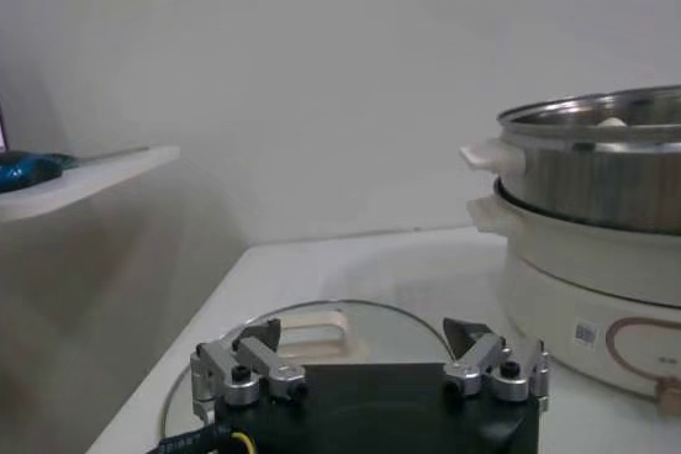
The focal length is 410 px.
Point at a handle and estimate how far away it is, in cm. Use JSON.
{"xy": [492, 157], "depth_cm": 35.4}
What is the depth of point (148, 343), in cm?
87.1
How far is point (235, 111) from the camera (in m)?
0.694
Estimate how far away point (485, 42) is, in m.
0.625
